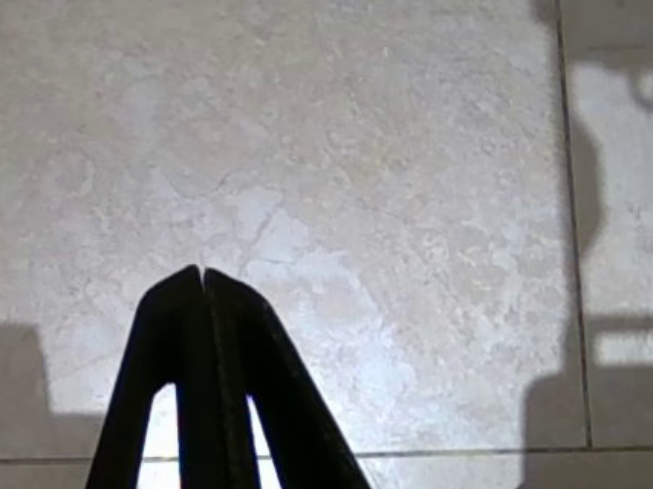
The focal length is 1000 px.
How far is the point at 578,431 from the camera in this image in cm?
69.5

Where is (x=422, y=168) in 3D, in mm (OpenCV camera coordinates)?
(60, -49, 709)

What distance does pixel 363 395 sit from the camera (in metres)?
0.669

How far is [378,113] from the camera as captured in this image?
0.711 m

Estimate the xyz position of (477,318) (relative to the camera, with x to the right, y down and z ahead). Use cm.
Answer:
(9.6, 5.1, 69.6)

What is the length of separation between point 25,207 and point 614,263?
1.304 feet

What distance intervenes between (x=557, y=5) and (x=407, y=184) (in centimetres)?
16.7

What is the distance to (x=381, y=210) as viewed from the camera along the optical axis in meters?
0.698

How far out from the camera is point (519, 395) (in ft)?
2.269

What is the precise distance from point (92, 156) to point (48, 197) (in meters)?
0.041

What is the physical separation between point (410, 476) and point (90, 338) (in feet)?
0.748

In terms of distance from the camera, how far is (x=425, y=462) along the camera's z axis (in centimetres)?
66.9

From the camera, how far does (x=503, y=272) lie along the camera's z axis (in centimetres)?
70.6

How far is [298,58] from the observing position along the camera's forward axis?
2.320 ft

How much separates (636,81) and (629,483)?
27.4 cm

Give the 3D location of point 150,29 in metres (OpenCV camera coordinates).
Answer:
(-0.122, -0.147, 0.689)

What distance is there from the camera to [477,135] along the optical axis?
2.370 feet
